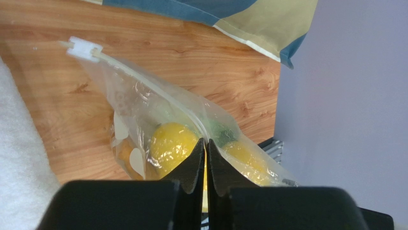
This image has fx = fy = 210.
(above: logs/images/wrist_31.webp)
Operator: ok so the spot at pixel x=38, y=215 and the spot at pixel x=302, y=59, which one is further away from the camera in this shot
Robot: the spot at pixel x=302, y=59
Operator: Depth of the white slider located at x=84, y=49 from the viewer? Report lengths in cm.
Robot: roughly 25.0 cm
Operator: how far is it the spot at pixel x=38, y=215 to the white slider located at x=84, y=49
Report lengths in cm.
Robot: roughly 18.5 cm
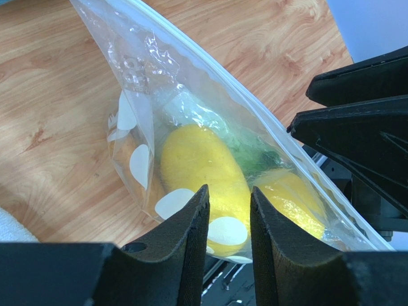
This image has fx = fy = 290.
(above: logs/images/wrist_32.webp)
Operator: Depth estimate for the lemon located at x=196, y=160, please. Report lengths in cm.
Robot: roughly 18.8 cm
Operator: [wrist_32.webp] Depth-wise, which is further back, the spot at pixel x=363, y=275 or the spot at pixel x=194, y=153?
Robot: the spot at pixel x=194, y=153
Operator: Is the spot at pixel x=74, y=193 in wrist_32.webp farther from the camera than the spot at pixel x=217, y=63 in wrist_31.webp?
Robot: no
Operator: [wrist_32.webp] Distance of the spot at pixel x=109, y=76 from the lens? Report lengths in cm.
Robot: roughly 31.7 cm
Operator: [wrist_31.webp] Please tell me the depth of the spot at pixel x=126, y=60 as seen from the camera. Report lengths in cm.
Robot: roughly 28.2 cm
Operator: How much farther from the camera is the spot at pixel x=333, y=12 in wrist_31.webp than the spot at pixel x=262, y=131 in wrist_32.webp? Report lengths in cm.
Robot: 36.4 cm
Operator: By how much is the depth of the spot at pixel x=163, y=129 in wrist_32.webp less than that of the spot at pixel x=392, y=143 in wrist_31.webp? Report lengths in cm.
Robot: 31.1 cm
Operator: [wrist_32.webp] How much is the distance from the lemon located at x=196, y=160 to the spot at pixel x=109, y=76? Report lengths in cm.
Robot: roughly 18.2 cm
